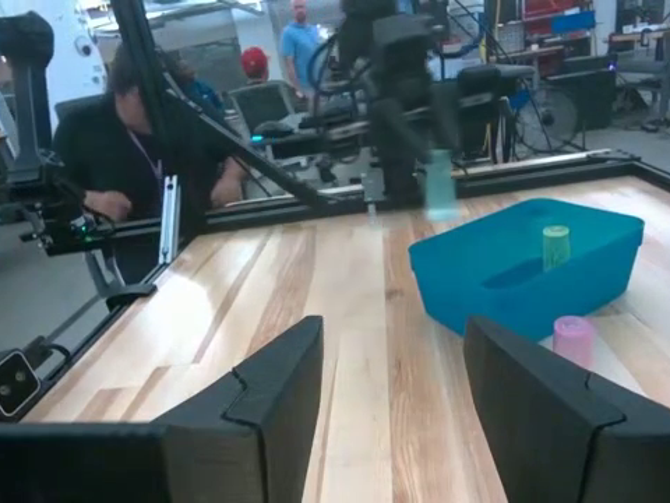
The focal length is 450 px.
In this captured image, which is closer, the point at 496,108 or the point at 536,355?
the point at 536,355

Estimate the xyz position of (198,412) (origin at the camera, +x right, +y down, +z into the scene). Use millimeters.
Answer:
(-18, 22, 61)

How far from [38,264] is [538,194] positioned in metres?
3.404

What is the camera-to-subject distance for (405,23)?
41.8cm

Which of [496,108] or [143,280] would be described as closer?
[496,108]

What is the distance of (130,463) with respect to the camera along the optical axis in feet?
0.121

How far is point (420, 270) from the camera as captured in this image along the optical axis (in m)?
0.404

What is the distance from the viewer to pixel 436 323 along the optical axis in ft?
1.371

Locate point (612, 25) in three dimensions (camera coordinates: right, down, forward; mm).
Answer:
(2018, -1641, 3191)

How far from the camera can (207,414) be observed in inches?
2.42

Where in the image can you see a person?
[134, 133]

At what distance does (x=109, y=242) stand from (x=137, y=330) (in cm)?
39.4

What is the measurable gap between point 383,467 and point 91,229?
2.495 feet

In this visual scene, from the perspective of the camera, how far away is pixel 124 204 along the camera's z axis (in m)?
0.865

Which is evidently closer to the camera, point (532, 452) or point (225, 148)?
point (532, 452)

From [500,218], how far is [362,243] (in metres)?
0.218

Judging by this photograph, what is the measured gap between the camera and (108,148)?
855 millimetres

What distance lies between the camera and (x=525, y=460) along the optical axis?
0.076 meters
